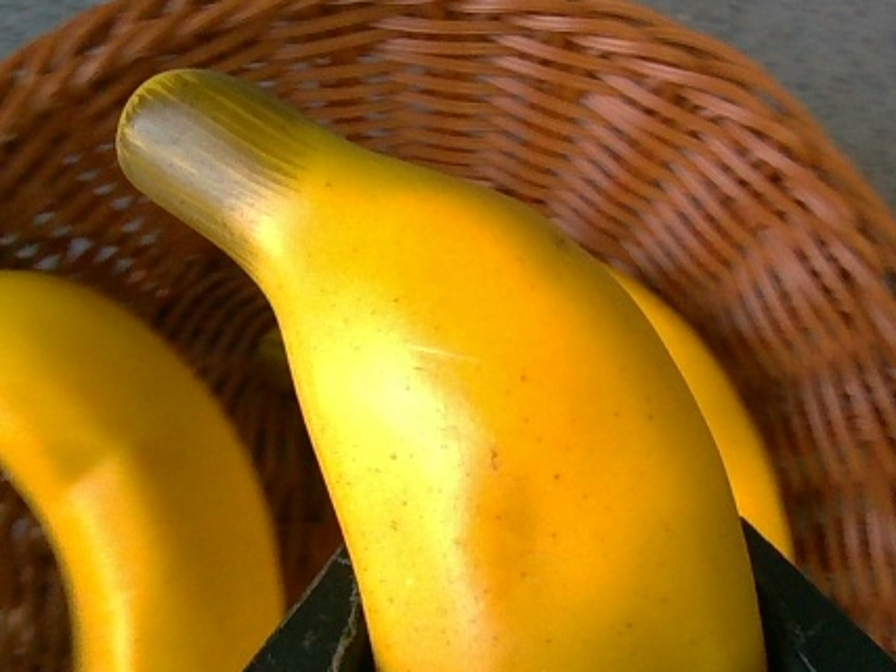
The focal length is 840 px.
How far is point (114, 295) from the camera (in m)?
0.19
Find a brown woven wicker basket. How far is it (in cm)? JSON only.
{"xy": [460, 59], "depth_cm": 18.8}
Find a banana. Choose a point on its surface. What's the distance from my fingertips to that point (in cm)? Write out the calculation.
Where the fingertips would meet: at (553, 545), depth: about 10.0 cm
Banana: at (521, 465), depth: about 7.1 cm
Ahead = object depth - fingertip depth = 7.1 - 10.0 = -2.9 cm
Right of the fingertips: about -0.5 cm
Down from the fingertips: about -1.3 cm
Total distance = sqrt(ahead^2 + right^2 + down^2) = sqrt((-2.9)^2 + (-0.5)^2 + (-1.3)^2) = 3.2 cm
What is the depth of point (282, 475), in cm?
20.0
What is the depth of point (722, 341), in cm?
20.2
